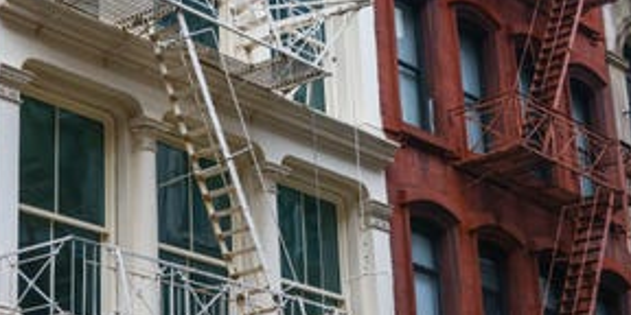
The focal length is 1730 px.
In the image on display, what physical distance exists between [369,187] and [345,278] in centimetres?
136

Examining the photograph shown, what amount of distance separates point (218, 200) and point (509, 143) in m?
6.10

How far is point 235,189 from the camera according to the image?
1962 centimetres

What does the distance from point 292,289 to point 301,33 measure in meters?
3.33

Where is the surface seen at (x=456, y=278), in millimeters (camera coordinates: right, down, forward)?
(2050, 1767, 25357)

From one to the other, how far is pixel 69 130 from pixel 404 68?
7.78m

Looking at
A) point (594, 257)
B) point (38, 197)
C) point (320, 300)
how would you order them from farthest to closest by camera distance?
1. point (594, 257)
2. point (320, 300)
3. point (38, 197)

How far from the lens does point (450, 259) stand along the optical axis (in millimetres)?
25486

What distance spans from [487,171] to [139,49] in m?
7.73

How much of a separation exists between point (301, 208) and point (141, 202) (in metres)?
3.71

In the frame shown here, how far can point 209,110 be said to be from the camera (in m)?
19.5

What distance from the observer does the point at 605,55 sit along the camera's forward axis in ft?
104

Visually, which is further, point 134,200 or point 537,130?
point 537,130

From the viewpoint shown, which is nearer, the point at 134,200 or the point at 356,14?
the point at 134,200

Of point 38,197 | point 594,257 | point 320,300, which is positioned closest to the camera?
point 38,197

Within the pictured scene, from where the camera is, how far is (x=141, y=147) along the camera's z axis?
20.3 metres

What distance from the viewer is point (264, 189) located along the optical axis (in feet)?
72.4

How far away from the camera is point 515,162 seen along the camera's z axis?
2622 cm

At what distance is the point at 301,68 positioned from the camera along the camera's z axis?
70.2 feet

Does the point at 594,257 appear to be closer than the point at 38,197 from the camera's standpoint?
No

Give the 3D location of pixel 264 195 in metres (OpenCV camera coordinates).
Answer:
(-0.66, 0.49, 22.08)

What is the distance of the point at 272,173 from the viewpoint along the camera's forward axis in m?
22.3

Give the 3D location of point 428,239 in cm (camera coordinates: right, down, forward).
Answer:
(166, 121, 2565)
